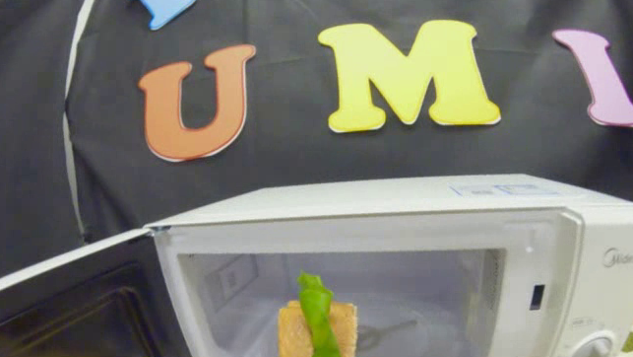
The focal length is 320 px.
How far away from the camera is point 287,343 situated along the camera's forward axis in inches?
4.51

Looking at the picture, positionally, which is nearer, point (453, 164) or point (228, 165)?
point (453, 164)

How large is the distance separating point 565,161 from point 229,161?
29.02 inches

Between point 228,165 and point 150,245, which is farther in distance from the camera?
point 228,165

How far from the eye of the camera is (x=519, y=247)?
7.36 inches

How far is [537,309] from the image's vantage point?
0.175 m

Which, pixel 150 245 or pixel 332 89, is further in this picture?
pixel 332 89

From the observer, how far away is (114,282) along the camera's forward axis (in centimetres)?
22.9

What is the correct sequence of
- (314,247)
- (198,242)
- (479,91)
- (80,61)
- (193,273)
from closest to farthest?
(314,247)
(198,242)
(193,273)
(479,91)
(80,61)

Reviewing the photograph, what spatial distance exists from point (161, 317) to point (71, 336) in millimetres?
108

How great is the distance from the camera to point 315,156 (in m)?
0.659

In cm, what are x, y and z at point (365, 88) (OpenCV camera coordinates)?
(10.2, -21.9, 63.5)

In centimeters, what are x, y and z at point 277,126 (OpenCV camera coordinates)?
(-8.4, -13.0, 67.7)

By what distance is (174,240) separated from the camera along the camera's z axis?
270 mm

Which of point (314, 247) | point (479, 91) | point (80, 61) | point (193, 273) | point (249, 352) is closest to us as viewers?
point (314, 247)

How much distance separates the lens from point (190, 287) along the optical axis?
29.4cm

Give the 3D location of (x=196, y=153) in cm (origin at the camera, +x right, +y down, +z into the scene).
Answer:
(-27.7, -7.6, 70.0)

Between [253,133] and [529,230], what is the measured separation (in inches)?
23.63

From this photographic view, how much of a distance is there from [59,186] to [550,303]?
1.053 metres

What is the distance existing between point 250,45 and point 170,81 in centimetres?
22.2

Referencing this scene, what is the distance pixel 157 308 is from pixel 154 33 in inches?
33.00

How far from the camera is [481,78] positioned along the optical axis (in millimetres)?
571

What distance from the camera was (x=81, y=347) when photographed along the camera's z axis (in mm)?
175
